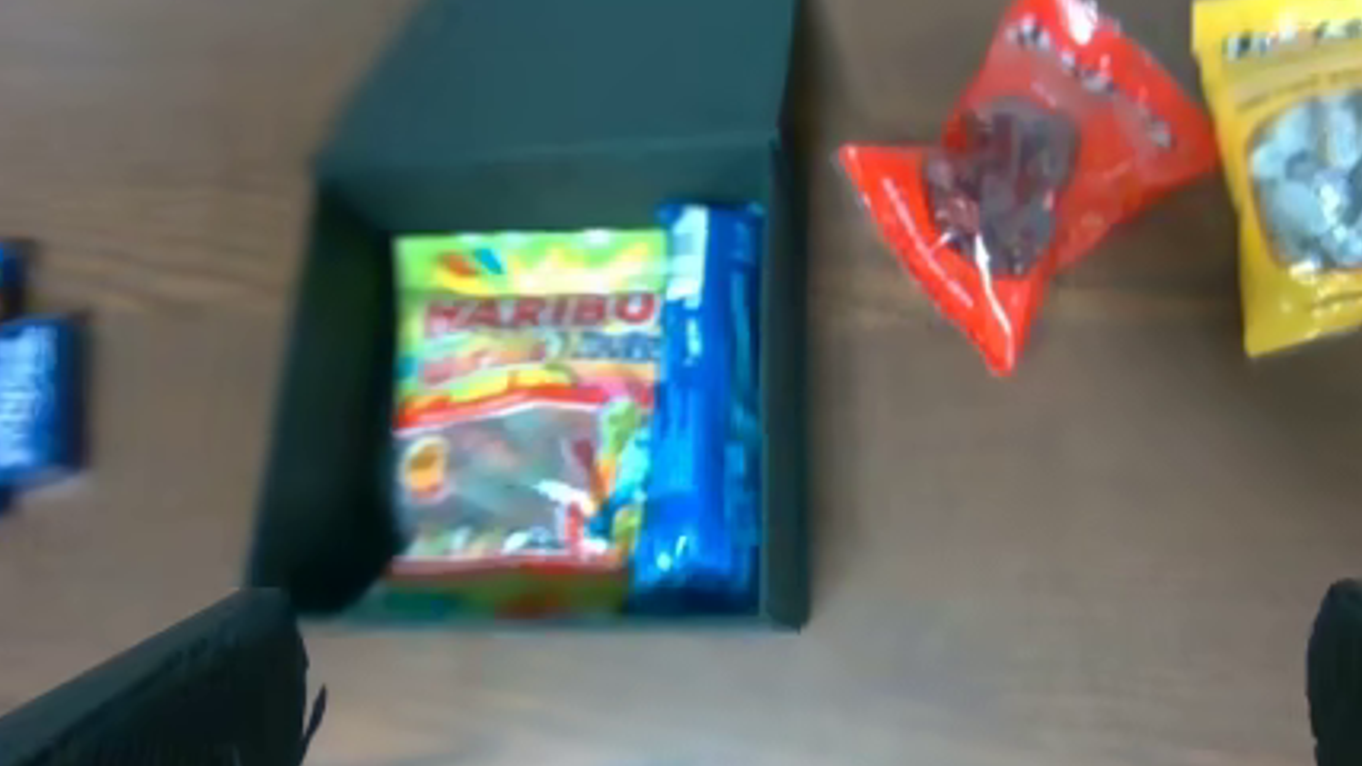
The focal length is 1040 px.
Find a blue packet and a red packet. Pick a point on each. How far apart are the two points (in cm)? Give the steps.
Blue packet: pixel (696, 521), depth: about 37.7 cm
Red packet: pixel (1079, 132), depth: about 42.9 cm
Difference in the image plane: about 21.5 cm
Depth difference = 42.9 - 37.7 = 5.2 cm
Straight-line distance = sqrt(difference in the image plane^2 + depth difference^2) = sqrt(21.5^2 + 5.2^2) = 22.1 cm
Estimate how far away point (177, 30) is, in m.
0.57
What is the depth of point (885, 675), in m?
0.40
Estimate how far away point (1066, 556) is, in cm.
40.8
